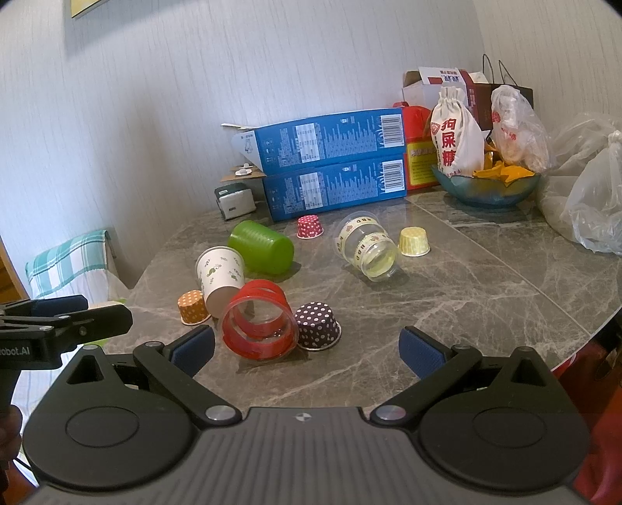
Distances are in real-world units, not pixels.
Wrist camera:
Straight-line distance, pixel (182, 259) to pixel (426, 136): 23.7 in.
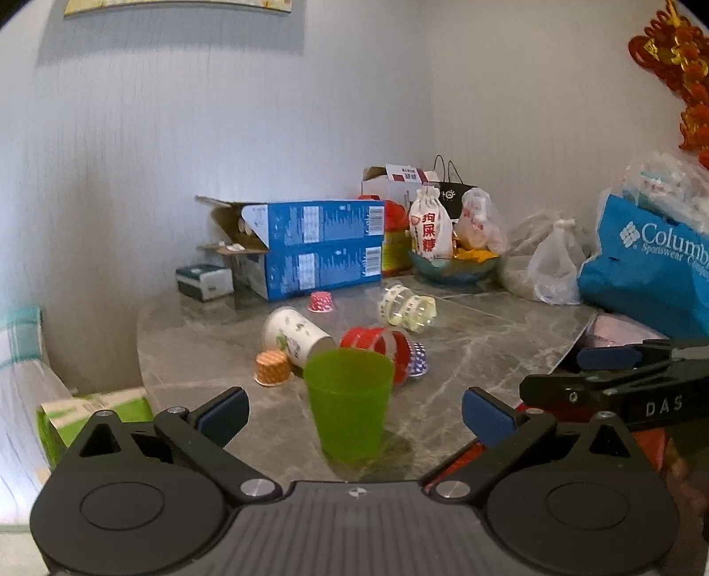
Straight-line distance, pixel (356, 104) to pixel (90, 356): 43.2 in.
